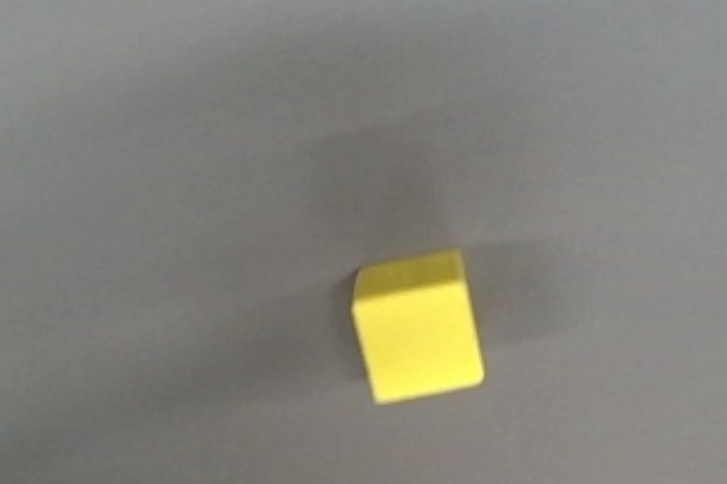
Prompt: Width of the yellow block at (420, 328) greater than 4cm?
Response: Yes.

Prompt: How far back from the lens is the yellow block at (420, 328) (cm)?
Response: Approximately 41cm.

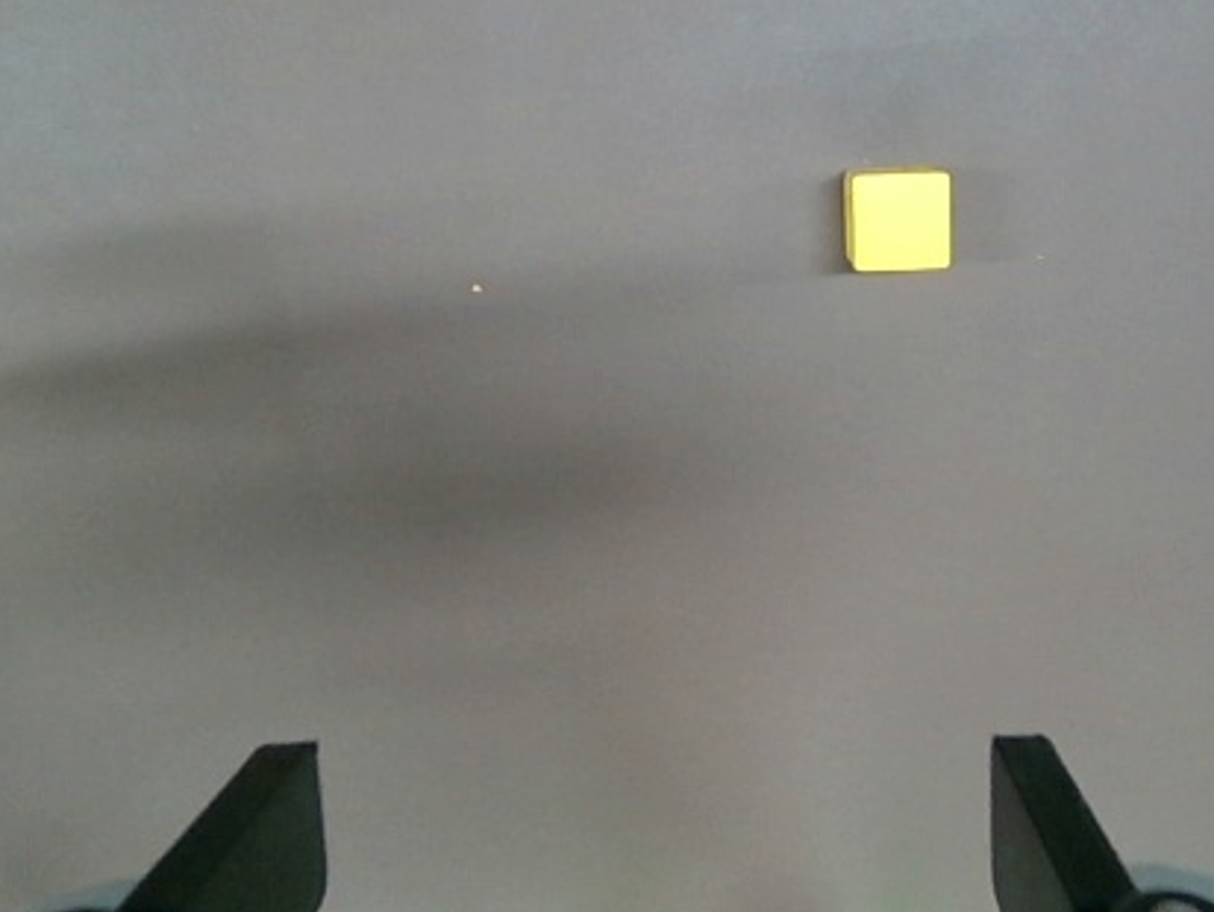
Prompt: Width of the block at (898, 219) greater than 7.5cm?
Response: No.

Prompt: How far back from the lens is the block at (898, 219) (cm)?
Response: Approximately 58cm.

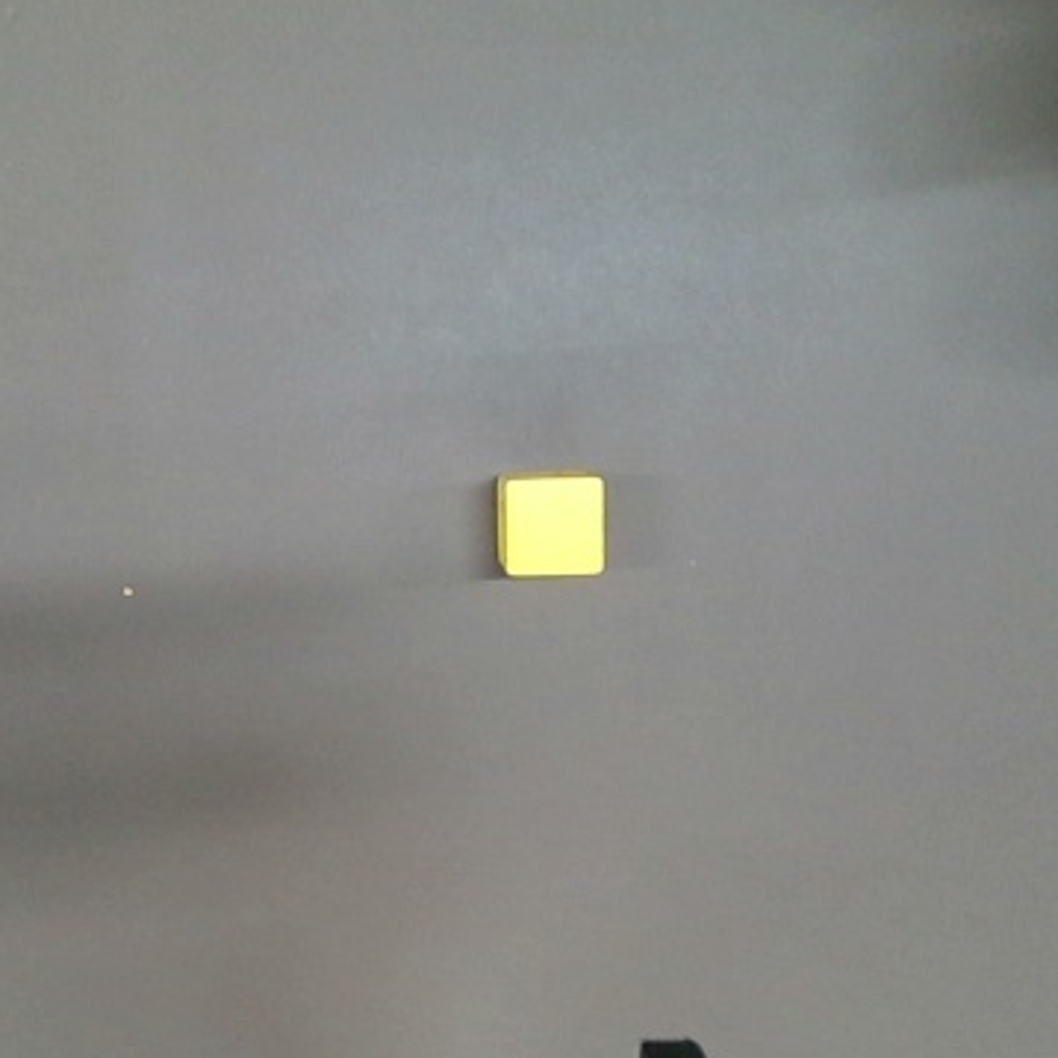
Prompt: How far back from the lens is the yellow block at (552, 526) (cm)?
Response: Approximately 58cm.

